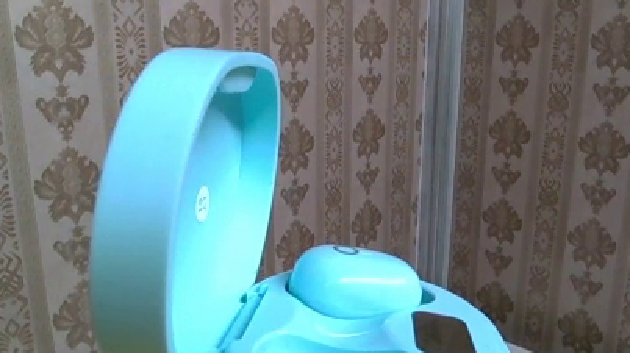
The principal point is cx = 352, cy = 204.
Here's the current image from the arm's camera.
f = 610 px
Provide the 3D position vector of the small pale-blue rounded plastic earbud in the camera's frame, axes x right, y down, z forward, in centimetres.

(-0.1, 1.1, 9.0)

xyz of the lid relative to the camera, in centimetres, axes x right, y down, z forward.

(-1.6, -1.1, 6.2)

